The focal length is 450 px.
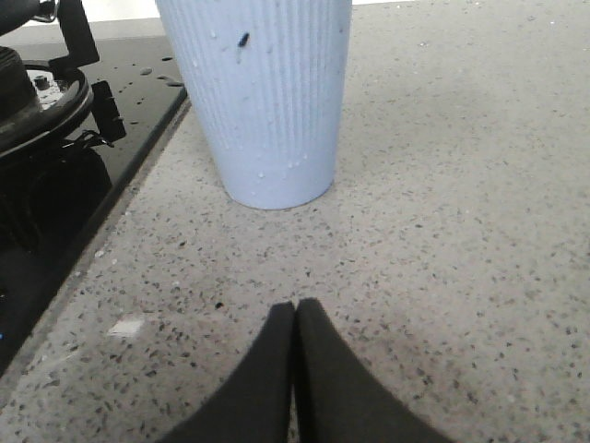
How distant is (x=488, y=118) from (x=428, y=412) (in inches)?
7.40

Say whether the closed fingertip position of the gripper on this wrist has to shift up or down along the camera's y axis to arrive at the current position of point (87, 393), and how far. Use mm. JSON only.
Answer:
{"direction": "down", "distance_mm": 25}

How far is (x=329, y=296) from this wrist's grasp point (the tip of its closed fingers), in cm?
4.9

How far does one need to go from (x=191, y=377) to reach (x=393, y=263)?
8.5 cm

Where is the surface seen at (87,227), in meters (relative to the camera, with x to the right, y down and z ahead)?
(-0.094, 0.007, 0.201)

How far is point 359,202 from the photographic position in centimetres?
20.9

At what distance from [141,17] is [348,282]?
0.483 meters

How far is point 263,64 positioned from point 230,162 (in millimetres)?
52

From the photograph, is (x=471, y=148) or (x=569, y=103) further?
(x=569, y=103)

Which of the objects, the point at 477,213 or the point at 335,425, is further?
the point at 477,213

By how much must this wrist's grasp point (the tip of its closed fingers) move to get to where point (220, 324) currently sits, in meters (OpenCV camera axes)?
(-0.028, 0.008, 0.042)

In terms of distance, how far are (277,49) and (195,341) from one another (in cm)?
10.3

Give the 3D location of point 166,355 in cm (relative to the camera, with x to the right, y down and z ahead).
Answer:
(-4.4, 4.8, 15.0)

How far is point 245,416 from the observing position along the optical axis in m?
0.066

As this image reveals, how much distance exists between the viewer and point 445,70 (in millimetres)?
325

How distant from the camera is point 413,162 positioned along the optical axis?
9.14 inches

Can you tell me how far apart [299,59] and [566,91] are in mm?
207

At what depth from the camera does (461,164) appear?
0.227 m

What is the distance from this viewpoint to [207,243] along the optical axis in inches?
7.65

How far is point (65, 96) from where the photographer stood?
0.308 m

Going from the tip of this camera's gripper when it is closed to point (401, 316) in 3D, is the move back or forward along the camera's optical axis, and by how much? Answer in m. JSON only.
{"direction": "forward", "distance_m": 0.039}

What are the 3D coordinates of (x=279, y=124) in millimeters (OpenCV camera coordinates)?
(-7, -34, 176)

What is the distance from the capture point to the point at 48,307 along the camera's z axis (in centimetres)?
17.1

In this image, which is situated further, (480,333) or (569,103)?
(569,103)

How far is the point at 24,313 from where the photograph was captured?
16.3 centimetres

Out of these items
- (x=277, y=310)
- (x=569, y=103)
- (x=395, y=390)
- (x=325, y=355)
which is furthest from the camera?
(x=569, y=103)

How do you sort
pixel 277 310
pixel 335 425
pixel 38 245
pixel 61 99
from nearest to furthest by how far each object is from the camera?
1. pixel 335 425
2. pixel 277 310
3. pixel 38 245
4. pixel 61 99
